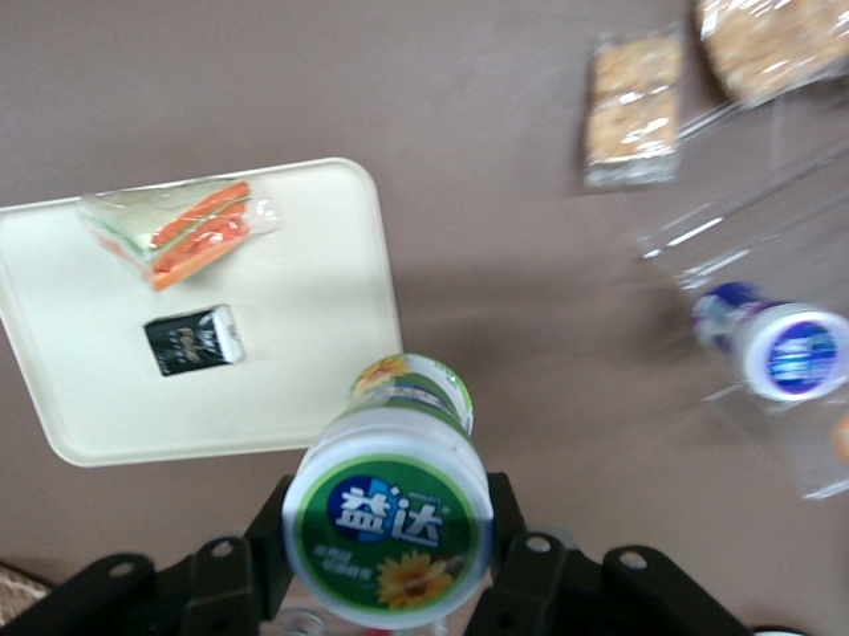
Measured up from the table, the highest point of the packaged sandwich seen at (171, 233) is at 0.093 metres.
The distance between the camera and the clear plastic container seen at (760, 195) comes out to 0.420 metres.
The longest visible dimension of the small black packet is 0.076 metres.
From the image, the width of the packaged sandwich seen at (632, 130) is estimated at 0.063 metres.
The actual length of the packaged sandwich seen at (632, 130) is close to 0.112 metres.
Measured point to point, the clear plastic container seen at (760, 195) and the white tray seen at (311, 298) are 0.397 metres apart.
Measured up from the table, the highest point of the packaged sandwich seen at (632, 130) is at 0.051 metres.
